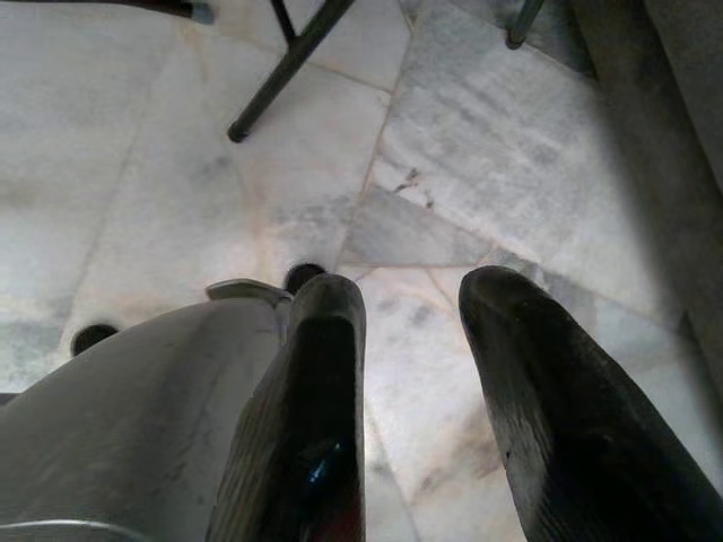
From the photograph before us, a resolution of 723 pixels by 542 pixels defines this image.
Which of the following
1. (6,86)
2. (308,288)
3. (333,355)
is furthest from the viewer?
(6,86)

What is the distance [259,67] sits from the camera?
62.8 centimetres

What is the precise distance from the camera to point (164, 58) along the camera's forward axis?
2.024ft

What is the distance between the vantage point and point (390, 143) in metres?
0.665

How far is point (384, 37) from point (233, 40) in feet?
0.705

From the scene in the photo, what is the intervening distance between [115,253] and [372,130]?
1.297 feet

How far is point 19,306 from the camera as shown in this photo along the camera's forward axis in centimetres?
60.9

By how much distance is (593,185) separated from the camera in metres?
0.704

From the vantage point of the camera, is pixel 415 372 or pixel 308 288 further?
pixel 415 372

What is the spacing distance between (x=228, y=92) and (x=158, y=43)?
11.3cm

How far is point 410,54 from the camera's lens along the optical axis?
0.671 meters

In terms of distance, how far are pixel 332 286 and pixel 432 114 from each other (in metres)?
0.637

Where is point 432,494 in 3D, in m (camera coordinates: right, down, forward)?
(0.103, 0.336, 0.672)

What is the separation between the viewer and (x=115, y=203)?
61.7 centimetres

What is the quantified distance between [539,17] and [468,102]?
0.584 ft

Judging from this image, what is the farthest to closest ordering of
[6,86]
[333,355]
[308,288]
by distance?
[6,86] → [308,288] → [333,355]

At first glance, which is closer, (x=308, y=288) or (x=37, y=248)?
(x=308, y=288)

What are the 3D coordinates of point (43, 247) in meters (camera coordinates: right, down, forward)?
(-0.428, -0.025, 0.610)

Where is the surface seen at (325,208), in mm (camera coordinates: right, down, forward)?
(-52, -83, 651)

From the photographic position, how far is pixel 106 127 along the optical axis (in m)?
0.614

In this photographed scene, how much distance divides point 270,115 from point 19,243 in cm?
37.7

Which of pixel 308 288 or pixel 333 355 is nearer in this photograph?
pixel 333 355

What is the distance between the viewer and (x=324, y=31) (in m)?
0.457
